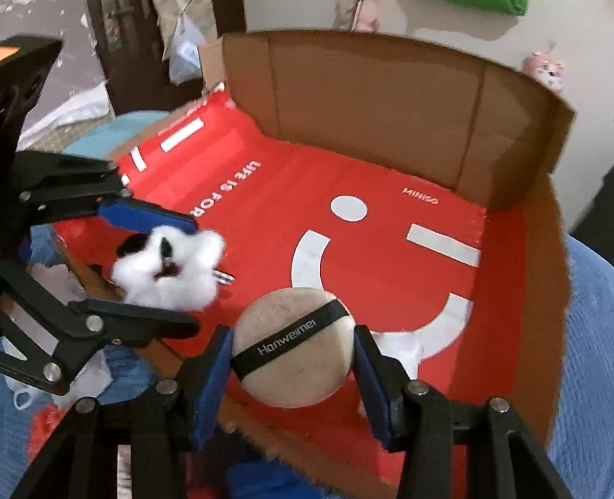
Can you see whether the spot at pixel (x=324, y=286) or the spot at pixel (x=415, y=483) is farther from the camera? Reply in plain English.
Between the spot at pixel (x=415, y=483) and the spot at pixel (x=324, y=286), the one that lies farther from the camera is the spot at pixel (x=324, y=286).
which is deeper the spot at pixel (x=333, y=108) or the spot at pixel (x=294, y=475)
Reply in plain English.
For the spot at pixel (x=333, y=108) versus the spot at pixel (x=294, y=475), the deeper object is the spot at pixel (x=333, y=108).
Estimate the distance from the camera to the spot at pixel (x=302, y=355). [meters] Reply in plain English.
The photo places the spot at pixel (x=302, y=355) at a depth of 0.107 meters.
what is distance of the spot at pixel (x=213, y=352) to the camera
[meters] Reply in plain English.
The spot at pixel (x=213, y=352) has a depth from the camera of 0.093 meters.
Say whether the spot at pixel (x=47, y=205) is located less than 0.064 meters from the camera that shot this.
nope
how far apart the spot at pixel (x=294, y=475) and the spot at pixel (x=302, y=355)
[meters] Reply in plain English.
Going straight from the spot at pixel (x=294, y=475) to the spot at pixel (x=302, y=355) covers 0.069 meters.
